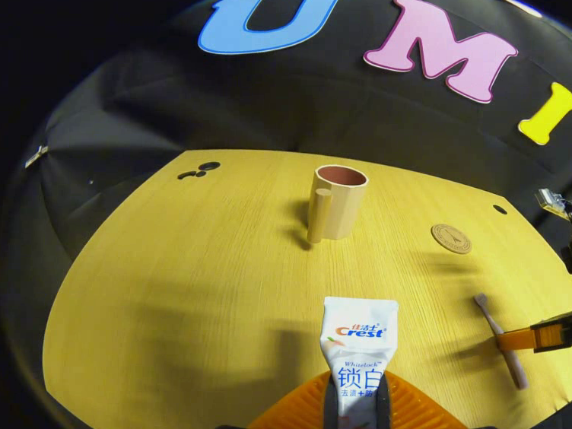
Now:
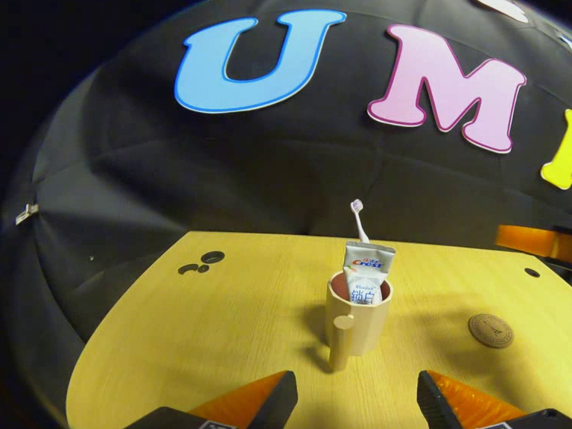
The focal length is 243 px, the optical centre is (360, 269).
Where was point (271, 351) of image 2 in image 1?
[256, 231]
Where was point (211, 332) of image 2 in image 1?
[207, 219]
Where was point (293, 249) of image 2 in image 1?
[281, 163]
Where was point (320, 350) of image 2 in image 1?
[301, 232]
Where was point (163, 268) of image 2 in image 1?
[162, 178]
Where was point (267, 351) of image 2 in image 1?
[253, 230]
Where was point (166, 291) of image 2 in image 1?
[166, 195]
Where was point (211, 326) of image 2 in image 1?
[208, 215]
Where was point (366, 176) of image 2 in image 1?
[354, 106]
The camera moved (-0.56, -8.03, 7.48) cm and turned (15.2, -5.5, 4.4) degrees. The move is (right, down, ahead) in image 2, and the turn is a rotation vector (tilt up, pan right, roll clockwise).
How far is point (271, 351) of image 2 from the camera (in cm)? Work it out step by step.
Match in image 1: (256, 231)
Lens distortion: too large to triangulate
Depth ≈ 28.0 cm
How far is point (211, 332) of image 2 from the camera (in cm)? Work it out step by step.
Match in image 1: (207, 219)
Lens distortion: too large to triangulate
Depth ≈ 28.5 cm
